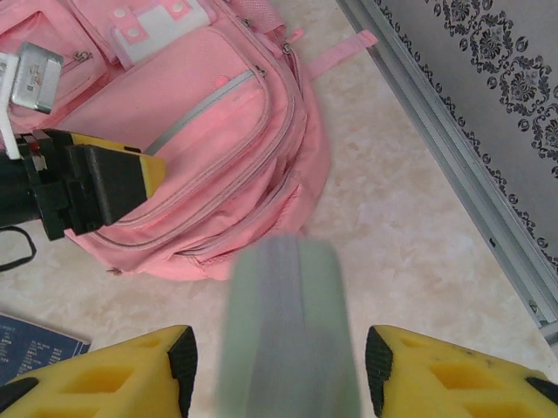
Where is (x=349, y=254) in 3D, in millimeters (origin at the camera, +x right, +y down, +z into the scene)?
(78, 47, 382)

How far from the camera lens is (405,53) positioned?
0.48 metres

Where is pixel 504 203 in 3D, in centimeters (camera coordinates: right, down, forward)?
(27.7, -1.2, 41.8)

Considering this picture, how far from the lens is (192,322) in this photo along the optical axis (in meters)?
0.37

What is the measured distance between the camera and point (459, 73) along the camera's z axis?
424 millimetres

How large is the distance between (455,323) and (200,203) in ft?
0.94

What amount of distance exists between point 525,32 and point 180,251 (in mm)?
390

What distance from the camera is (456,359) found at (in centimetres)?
7.0

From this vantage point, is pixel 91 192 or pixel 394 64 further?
pixel 394 64

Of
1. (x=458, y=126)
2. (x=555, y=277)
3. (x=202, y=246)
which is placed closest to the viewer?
(x=202, y=246)

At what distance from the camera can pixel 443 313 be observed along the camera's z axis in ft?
1.16

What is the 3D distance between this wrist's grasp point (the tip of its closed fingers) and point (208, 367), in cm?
30.4

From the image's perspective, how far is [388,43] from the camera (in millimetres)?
481

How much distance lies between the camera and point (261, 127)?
333mm

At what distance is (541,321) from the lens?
359 millimetres

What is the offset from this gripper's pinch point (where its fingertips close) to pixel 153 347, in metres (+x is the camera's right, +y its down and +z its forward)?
(-0.029, -0.005, -0.017)

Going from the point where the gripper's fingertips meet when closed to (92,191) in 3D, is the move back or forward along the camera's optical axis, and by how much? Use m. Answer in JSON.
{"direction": "forward", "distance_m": 0.151}

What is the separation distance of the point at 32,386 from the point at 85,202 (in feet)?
0.68

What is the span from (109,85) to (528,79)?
434 millimetres

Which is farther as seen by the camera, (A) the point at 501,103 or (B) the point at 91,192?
(A) the point at 501,103

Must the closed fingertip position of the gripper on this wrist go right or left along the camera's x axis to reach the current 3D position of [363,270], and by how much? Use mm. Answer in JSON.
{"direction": "right", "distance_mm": 91}

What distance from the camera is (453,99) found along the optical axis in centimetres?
45.2

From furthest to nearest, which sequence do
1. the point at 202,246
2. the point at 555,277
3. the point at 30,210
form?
the point at 555,277
the point at 202,246
the point at 30,210

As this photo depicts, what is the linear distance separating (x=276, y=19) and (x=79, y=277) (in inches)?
16.70

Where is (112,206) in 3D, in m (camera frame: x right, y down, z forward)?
(-0.123, -0.004, 0.252)

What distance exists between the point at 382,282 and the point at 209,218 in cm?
19.6
